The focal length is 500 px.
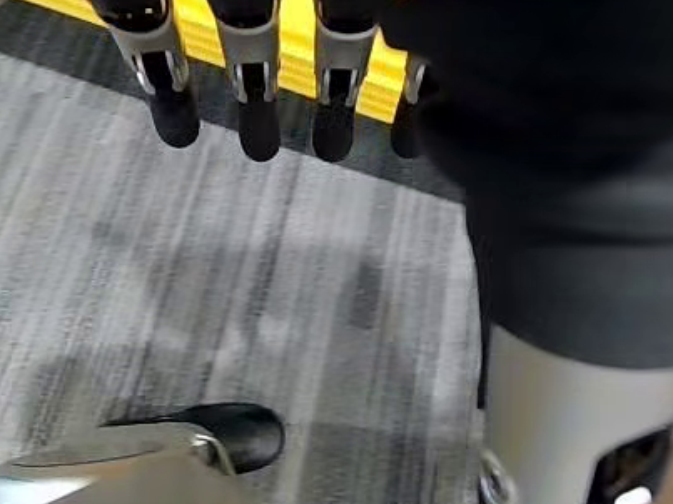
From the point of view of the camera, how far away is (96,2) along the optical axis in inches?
4.30

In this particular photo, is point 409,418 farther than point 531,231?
Yes

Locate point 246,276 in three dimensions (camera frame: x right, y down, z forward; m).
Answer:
(-0.102, 0.028, 0.565)

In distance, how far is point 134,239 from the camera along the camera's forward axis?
55.8 centimetres

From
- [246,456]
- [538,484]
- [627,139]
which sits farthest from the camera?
[246,456]

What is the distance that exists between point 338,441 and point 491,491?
1.513ft

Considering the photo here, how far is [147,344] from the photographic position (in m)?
0.521

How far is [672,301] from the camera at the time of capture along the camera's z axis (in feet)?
0.201

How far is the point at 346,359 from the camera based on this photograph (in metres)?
0.556

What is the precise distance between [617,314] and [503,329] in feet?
0.051

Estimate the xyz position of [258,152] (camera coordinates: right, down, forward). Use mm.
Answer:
(-30, -38, 194)

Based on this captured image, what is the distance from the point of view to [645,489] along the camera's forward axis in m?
0.080

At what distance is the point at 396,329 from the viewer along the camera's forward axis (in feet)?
1.896

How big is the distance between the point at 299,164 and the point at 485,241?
566mm

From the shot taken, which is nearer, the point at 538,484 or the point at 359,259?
the point at 538,484

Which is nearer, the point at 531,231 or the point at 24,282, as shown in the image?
the point at 531,231

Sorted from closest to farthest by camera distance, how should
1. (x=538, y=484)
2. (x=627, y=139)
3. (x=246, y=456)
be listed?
(x=627, y=139) < (x=538, y=484) < (x=246, y=456)

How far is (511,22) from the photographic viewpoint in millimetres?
54

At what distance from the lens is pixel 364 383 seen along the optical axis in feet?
1.807

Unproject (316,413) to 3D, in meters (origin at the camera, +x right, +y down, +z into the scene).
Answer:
(-0.021, 0.172, 0.530)

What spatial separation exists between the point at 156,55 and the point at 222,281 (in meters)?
0.434

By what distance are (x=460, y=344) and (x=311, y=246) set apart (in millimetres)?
207

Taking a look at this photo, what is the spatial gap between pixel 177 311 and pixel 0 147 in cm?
27.7
